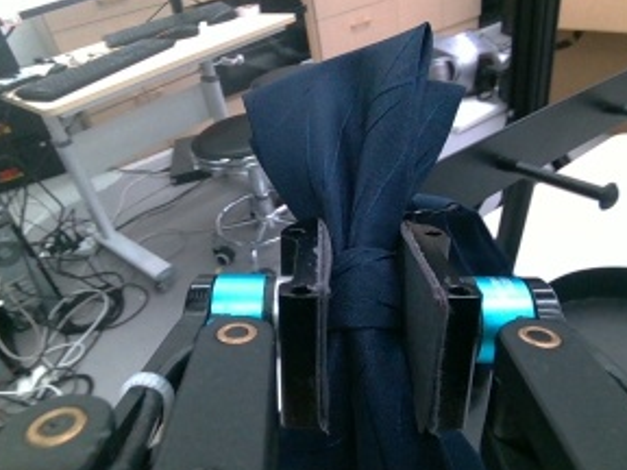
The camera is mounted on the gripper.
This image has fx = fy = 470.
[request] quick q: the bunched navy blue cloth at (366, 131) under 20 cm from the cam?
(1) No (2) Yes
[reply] 2
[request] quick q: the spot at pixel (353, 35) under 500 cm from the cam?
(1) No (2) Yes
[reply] 2
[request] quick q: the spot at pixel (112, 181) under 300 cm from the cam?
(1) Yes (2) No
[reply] 1
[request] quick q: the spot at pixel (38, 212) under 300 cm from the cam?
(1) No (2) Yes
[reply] 2
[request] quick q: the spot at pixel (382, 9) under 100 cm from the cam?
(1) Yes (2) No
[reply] 2
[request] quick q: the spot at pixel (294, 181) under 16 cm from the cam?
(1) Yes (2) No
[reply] 1
